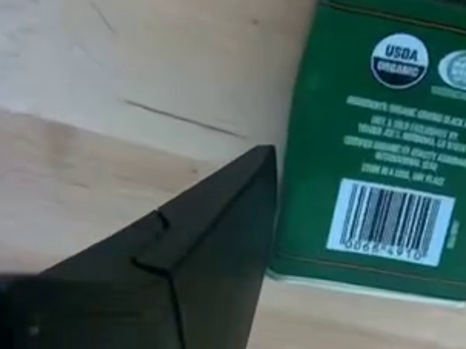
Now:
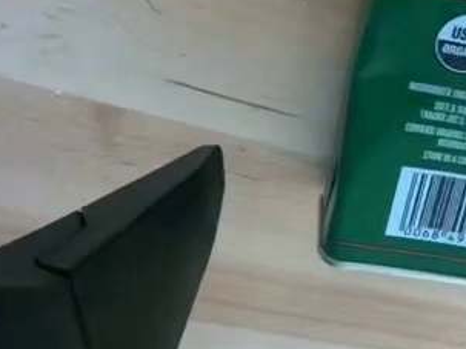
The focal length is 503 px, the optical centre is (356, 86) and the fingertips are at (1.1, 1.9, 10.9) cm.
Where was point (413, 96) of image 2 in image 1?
[351, 110]
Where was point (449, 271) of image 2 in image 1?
[389, 285]
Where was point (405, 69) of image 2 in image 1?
[343, 84]
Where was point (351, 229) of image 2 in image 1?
[294, 242]
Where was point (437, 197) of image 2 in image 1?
[376, 210]
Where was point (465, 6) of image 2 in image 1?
[397, 26]
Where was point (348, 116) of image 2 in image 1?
[289, 129]
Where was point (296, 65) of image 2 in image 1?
[246, 87]
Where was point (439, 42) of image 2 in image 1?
[374, 59]
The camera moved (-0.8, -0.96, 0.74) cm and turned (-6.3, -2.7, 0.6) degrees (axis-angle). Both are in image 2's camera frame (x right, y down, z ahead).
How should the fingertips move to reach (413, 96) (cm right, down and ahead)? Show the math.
Match in image 1: (351, 110)
Lens distortion: small
With the camera's turn undone = (351, 110) rotated by (6.3, 2.7, -0.6) degrees = (375, 55)
Disparity in y = 55 - 96 = -41 px
Pixels from centre = 55 - 86 = -31 px
Depth = (focal length * move down - pixels from centre * move ahead) / disparity = (503 * (-0.96) - (-31) * 0.74) / (-41) = (-482.88 - (-22.94)) / (-41) = -459.94 / (-41) = 11.2 cm
Right of the camera = (x - centre x) * depth / focal length = (413 - 356) * 11.2 / 503 = 1.3 cm
Down from the camera = (y - centre y) * depth / focal length = (96 - 86) * 11.2 / 503 = 0.2 cm
From the fingertips = (right, down, depth) - fingertips = (1.3, 0.2, 11.2) - (1.1, 1.9, 10.9) = (0.2, -1.7, 0.3) cm
Would the fingertips close on that exact spot? maybe
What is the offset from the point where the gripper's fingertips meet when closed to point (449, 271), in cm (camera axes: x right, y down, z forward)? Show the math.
Match in image 1: (389, 285)
Lens distortion: small
With the camera's turn undone = (389, 285) rotated by (6.3, 2.7, -0.6) degrees = (413, 224)
Disparity in y = 224 - 271 = -47 px
Pixels from centre = 224 - 86 = 138 px
Depth = (focal length * move down - pixels from centre * move ahead) / disparity = (503 * (-0.96) - 138 * 0.74) / (-47) = (-482.88 - 102.12) / (-47) = -585 / (-47) = 12.4 cm
Right of the camera = (x - centre x) * depth / focal length = (449 - 356) * 12.4 / 503 = 2.3 cm
Down from the camera = (y - centre y) * depth / focal length = (271 - 86) * 12.4 / 503 = 4.6 cm
From the fingertips = (right, down, depth) - fingertips = (2.3, 4.6, 12.4) - (1.1, 1.9, 10.9) = (1.2, 2.7, 1.5) cm
Would the fingertips close on that exact spot? no
